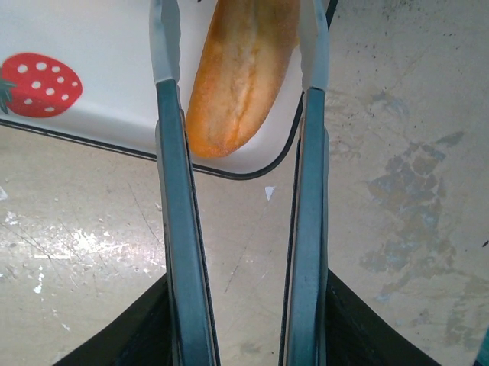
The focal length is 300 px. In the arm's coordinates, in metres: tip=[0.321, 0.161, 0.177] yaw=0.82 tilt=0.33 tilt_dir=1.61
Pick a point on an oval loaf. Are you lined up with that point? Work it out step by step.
Oval loaf: at (236, 76)
Going straight down, the gripper lands at: (249, 283)
Gap right in the image ≈ 0.018 m (measured in the arm's xy plane; from this camera angle, the point appears left of the landing spot)
Gap up in the image ≈ 0.073 m
Image right, in the arm's axes = (cos(yaw), sin(yaw)) = (cos(0.82), sin(0.82)) = (0.682, 0.731)
Image up, in the arm's axes = (-sin(yaw), cos(yaw)) = (-0.731, 0.682)
Move = gap right × image right + gap up × image up = 0.018 × (0.682, 0.731) + 0.073 × (-0.731, 0.682) = (-0.041, 0.063) m
Target = tip + move = (0.321, 0.161) + (-0.041, 0.063) = (0.280, 0.224) m
Length of the move = √((-0.041)² + 0.063²) = 0.075 m
Lined up (within 0.02 m)? 0.075 ≥ 0.02, so no
